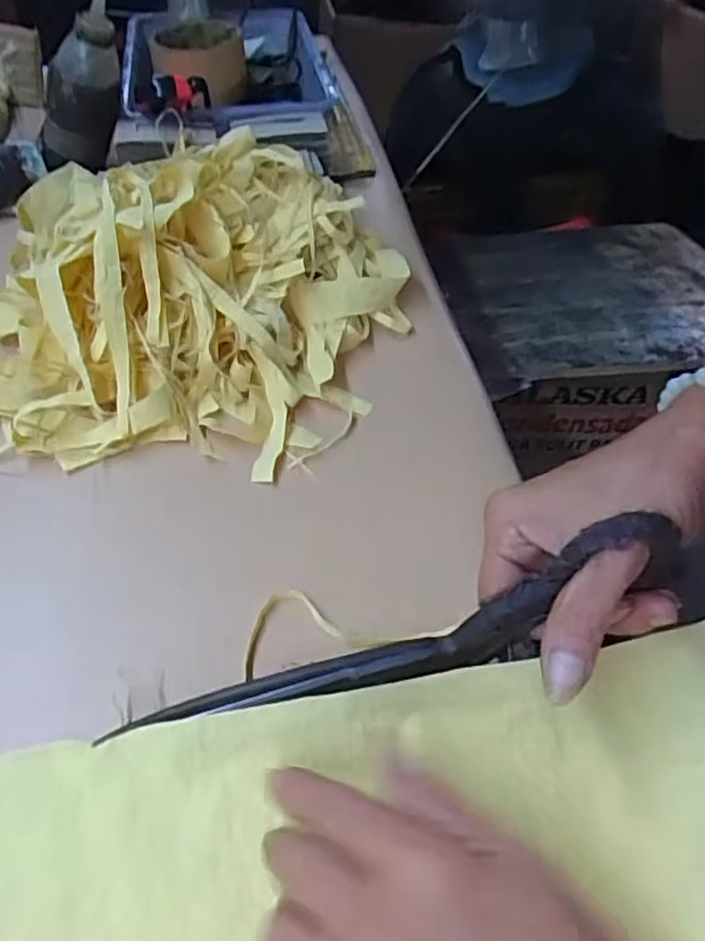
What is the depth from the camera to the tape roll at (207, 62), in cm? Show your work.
Opposite edges: (151, 63), (246, 63)
True size across the view ~ 8.8 cm
Size in the image = 246 - 151 = 95 px
Focal length ~ 690 px
Distance from the camera = focal length * true size / size in the image = 690 * 8.8 / 95 = 63.9 cm
